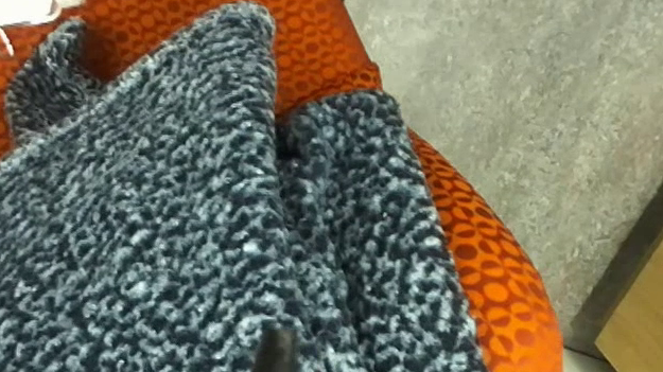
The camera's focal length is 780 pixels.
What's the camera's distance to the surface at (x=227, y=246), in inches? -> 15.7 in
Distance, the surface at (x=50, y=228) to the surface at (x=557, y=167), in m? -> 1.070 m
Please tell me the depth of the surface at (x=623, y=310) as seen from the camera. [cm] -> 134.1 cm
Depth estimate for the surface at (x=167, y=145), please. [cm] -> 47.6 cm
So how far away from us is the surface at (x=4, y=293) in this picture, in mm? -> 459 mm
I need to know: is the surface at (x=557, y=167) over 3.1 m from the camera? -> no
